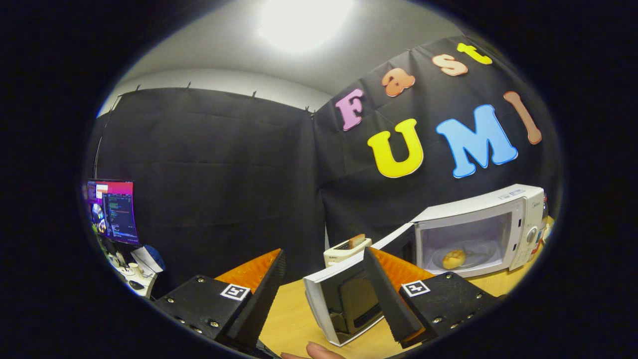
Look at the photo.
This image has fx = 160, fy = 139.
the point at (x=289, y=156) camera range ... 1.077 metres.
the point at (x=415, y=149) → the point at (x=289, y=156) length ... 0.785 metres.
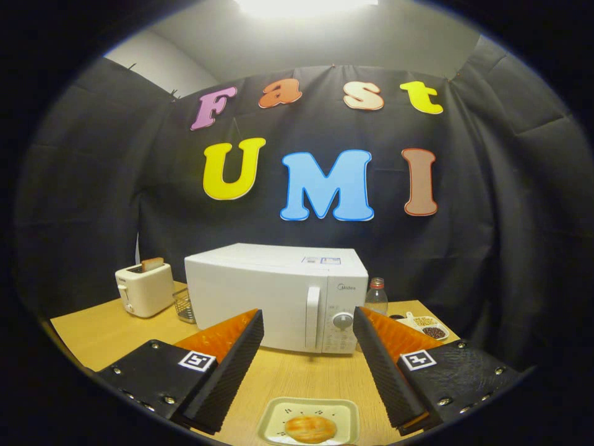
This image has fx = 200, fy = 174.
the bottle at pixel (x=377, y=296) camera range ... 0.369 metres.
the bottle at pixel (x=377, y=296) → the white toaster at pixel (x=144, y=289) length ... 0.638 metres.
